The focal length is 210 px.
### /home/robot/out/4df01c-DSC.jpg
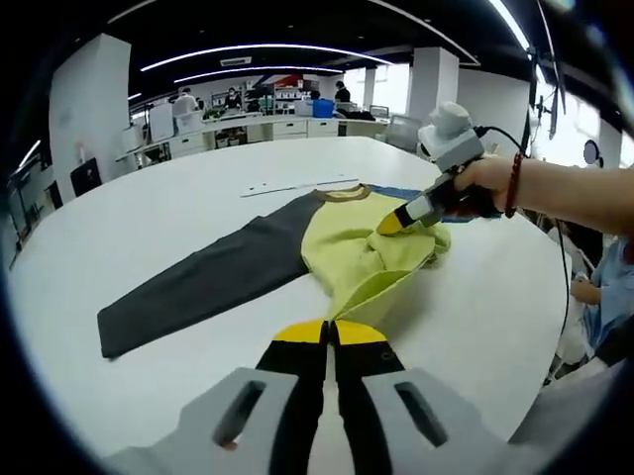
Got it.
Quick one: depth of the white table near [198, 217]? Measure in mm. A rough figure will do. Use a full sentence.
In camera coordinates, the white table near [198, 217] has a depth of 340 mm.

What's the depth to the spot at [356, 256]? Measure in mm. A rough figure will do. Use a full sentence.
The estimated depth of the spot at [356, 256] from the camera is 261 mm.

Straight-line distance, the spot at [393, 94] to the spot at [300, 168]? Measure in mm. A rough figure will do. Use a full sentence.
The real-world distance between the spot at [393, 94] and the spot at [300, 168] is approximately 5784 mm.

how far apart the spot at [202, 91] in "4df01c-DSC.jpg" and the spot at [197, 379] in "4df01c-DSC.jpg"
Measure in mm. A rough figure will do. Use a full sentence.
The spot at [202, 91] in "4df01c-DSC.jpg" and the spot at [197, 379] in "4df01c-DSC.jpg" sit about 7206 mm from each other.

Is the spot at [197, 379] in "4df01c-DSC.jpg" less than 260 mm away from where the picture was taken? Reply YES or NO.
YES

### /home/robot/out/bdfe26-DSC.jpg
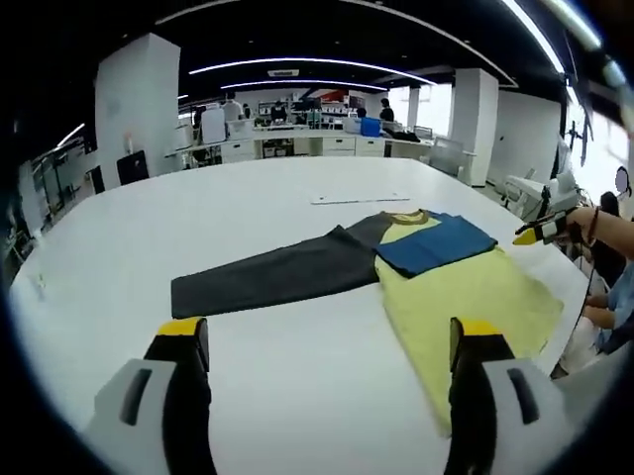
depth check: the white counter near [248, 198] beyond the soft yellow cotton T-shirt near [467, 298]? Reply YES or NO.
YES

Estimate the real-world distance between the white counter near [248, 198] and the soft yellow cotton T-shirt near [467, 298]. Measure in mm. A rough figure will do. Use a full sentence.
A straight line from the white counter near [248, 198] to the soft yellow cotton T-shirt near [467, 298] would be 565 mm long.

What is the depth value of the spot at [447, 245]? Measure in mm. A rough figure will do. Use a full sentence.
The image puts the spot at [447, 245] at a depth of 365 mm.

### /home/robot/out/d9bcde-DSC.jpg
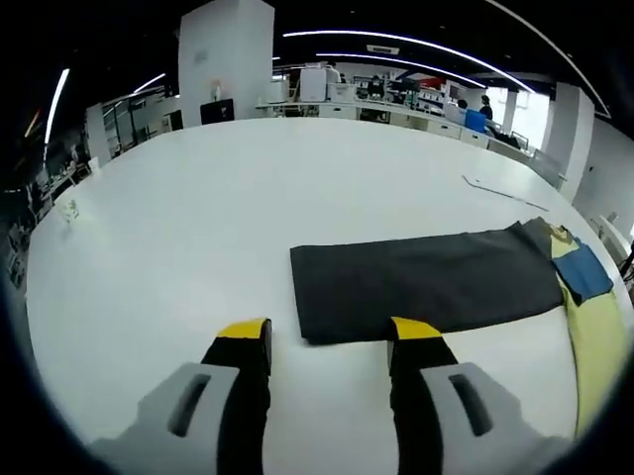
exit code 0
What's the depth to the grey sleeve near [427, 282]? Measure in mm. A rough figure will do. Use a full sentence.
In camera coordinates, the grey sleeve near [427, 282] has a depth of 158 mm.

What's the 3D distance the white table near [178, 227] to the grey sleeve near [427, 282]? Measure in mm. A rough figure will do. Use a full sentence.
The segment joining the white table near [178, 227] and the grey sleeve near [427, 282] has a length of 272 mm.

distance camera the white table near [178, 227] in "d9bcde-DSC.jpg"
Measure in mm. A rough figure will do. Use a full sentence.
The depth of the white table near [178, 227] in "d9bcde-DSC.jpg" is 207 mm.

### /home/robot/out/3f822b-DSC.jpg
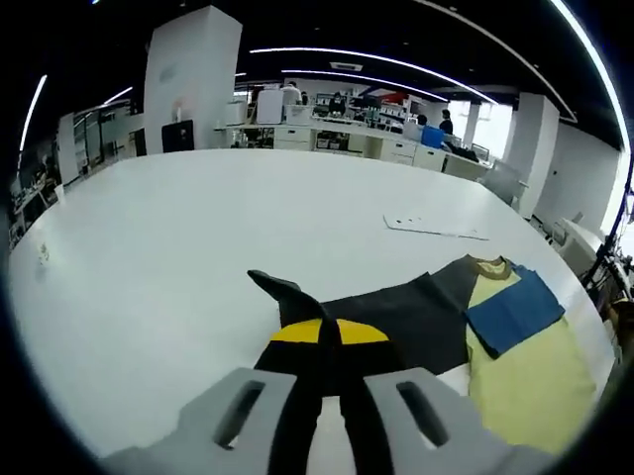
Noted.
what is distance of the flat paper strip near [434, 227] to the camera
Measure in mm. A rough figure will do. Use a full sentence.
From where the picture was taken, the flat paper strip near [434, 227] is about 443 mm away.

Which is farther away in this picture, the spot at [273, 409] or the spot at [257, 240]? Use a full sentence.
Of the two, the spot at [273, 409] and the spot at [257, 240], the farther is the spot at [257, 240].

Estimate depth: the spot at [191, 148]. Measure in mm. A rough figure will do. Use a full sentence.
The camera is separated from the spot at [191, 148] by 1835 mm.

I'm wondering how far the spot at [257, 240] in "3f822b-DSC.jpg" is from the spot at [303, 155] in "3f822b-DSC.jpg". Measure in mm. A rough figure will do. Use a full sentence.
Between the spot at [303, 155] in "3f822b-DSC.jpg" and the spot at [257, 240] in "3f822b-DSC.jpg", the distance is 612 mm.

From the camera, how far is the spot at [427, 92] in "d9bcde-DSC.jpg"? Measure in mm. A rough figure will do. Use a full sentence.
The distance between the lens and the spot at [427, 92] in "d9bcde-DSC.jpg" is 4108 mm.

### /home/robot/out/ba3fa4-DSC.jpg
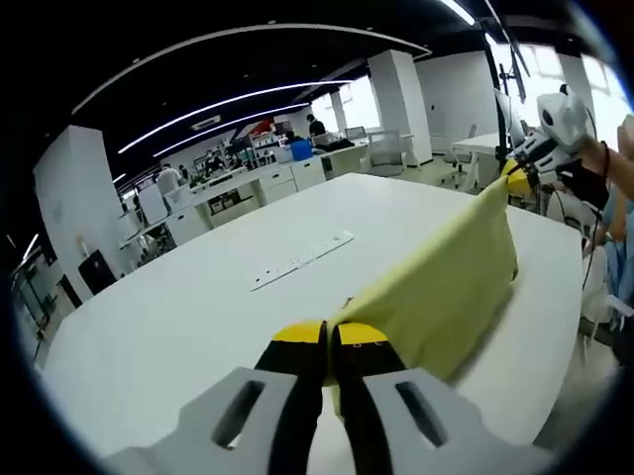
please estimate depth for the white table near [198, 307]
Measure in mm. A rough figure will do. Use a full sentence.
In this image, the depth of the white table near [198, 307] is roughly 421 mm.

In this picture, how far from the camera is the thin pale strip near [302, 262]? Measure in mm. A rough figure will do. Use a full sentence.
The distance from the camera to the thin pale strip near [302, 262] is 510 mm.

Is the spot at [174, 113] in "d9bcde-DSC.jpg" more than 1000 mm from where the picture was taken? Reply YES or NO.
YES

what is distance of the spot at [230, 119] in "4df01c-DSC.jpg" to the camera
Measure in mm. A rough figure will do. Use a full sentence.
The camera is separated from the spot at [230, 119] in "4df01c-DSC.jpg" by 3652 mm.

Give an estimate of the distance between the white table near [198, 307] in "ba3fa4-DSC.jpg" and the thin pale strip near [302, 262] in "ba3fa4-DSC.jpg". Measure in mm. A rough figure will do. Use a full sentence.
The vector from the white table near [198, 307] in "ba3fa4-DSC.jpg" to the thin pale strip near [302, 262] in "ba3fa4-DSC.jpg" has a length of 292 mm.

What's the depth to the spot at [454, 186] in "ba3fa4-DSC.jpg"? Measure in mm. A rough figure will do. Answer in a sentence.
The distance from the camera to the spot at [454, 186] in "ba3fa4-DSC.jpg" comes out to 2573 mm.

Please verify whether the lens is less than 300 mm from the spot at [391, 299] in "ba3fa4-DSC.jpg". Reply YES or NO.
YES

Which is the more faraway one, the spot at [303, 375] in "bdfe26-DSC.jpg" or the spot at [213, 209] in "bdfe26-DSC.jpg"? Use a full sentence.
Between the spot at [303, 375] in "bdfe26-DSC.jpg" and the spot at [213, 209] in "bdfe26-DSC.jpg", the greater distance from the camera belongs to the spot at [213, 209] in "bdfe26-DSC.jpg".

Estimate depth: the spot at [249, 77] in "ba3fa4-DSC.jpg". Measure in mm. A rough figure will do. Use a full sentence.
The spot at [249, 77] in "ba3fa4-DSC.jpg" lies at roughly 3401 mm from the camera.

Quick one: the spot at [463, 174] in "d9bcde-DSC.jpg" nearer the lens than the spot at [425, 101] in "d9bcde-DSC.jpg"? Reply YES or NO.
YES

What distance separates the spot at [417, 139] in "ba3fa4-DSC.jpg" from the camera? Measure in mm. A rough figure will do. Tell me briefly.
The depth of the spot at [417, 139] in "ba3fa4-DSC.jpg" is 3723 mm.

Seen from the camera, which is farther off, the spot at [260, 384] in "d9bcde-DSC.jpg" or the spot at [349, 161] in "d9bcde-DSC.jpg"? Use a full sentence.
Between the spot at [260, 384] in "d9bcde-DSC.jpg" and the spot at [349, 161] in "d9bcde-DSC.jpg", the object deeper in the scene is the spot at [349, 161] in "d9bcde-DSC.jpg".

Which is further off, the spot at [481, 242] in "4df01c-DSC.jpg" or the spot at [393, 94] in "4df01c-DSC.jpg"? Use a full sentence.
Between the spot at [481, 242] in "4df01c-DSC.jpg" and the spot at [393, 94] in "4df01c-DSC.jpg", the object deeper in the scene is the spot at [393, 94] in "4df01c-DSC.jpg".

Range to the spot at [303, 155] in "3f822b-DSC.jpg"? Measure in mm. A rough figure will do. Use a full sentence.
From the lens, the spot at [303, 155] in "3f822b-DSC.jpg" is about 839 mm away.

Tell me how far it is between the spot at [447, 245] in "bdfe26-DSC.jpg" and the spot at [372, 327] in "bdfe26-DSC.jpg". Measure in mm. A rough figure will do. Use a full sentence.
The spot at [372, 327] in "bdfe26-DSC.jpg" lies at a distance from the spot at [447, 245] in "bdfe26-DSC.jpg" of about 243 mm.

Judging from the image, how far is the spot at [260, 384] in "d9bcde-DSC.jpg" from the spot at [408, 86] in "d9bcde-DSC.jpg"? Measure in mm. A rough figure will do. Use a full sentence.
Taking depth into account, the spot at [260, 384] in "d9bcde-DSC.jpg" and the spot at [408, 86] in "d9bcde-DSC.jpg" are 6388 mm apart.

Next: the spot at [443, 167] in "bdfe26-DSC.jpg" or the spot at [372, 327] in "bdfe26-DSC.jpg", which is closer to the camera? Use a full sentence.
Measured from the camera, the closer of the spot at [443, 167] in "bdfe26-DSC.jpg" and the spot at [372, 327] in "bdfe26-DSC.jpg" is the spot at [372, 327] in "bdfe26-DSC.jpg".

